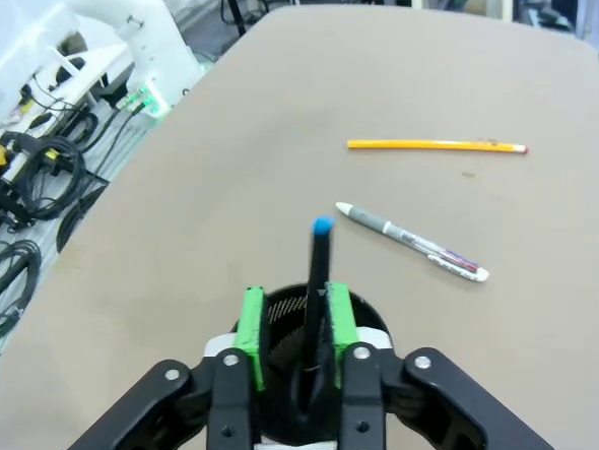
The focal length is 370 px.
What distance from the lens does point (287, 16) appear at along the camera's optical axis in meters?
0.615

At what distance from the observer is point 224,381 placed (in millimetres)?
88

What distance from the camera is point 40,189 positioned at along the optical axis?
2.286 ft

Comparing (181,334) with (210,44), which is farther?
(210,44)

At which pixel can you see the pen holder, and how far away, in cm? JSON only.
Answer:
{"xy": [282, 310], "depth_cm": 17.5}

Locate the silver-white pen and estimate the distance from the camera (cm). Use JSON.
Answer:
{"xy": [413, 243], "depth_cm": 28.6}

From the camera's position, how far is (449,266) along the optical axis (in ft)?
0.876

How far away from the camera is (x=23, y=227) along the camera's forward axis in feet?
2.136

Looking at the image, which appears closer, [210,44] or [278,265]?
[278,265]

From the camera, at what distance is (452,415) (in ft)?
0.250

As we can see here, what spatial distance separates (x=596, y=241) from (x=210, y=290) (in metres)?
0.347

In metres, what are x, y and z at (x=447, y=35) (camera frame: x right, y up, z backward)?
(0.223, 0.284, -0.472)

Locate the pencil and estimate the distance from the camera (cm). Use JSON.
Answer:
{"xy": [435, 144], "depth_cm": 34.5}

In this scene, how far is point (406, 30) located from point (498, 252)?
15.47 inches

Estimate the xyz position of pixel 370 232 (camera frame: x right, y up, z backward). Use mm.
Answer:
(60, -6, -309)

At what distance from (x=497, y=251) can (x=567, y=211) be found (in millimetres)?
88

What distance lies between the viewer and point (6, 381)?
0.291m

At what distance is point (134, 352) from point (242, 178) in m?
0.204

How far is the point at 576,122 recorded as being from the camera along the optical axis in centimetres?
32.7
